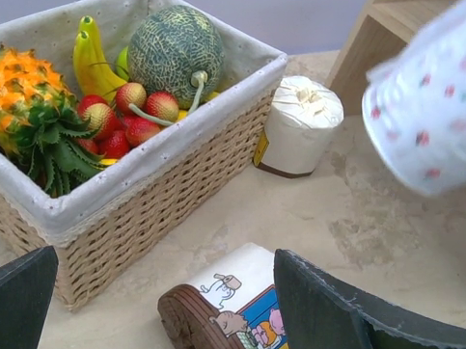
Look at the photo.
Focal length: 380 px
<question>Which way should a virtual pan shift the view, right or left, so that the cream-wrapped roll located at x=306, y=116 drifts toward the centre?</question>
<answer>right</answer>
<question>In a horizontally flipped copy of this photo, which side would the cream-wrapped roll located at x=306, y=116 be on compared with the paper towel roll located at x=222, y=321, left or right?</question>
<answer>left</answer>
